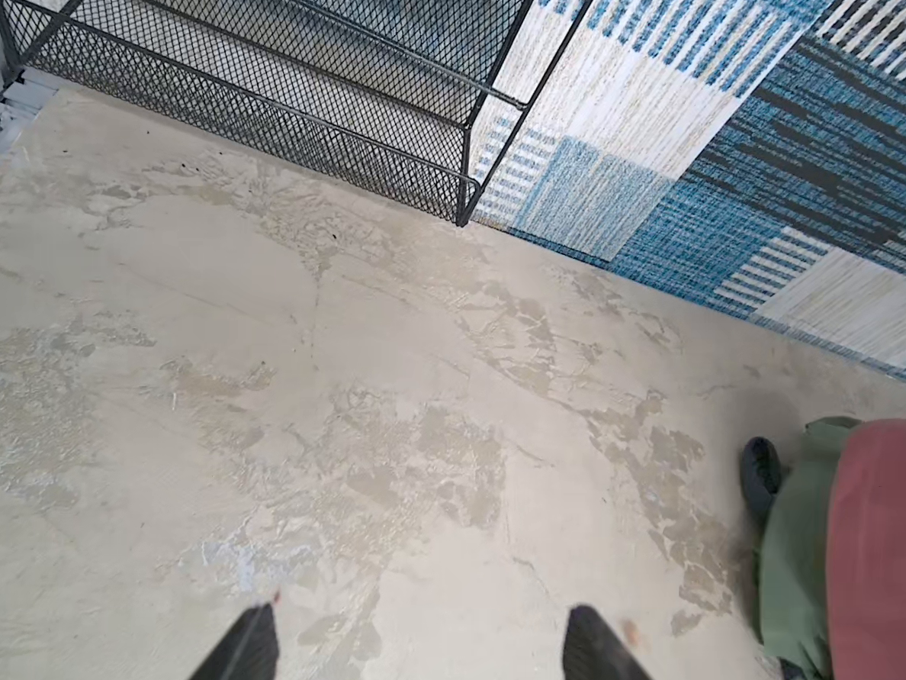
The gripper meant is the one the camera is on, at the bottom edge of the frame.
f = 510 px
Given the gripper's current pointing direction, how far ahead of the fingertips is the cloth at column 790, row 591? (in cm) Approx. 19.8 cm.
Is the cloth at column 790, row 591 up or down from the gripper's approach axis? Go down.
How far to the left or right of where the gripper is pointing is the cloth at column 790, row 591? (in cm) Roughly 27.9 cm right.
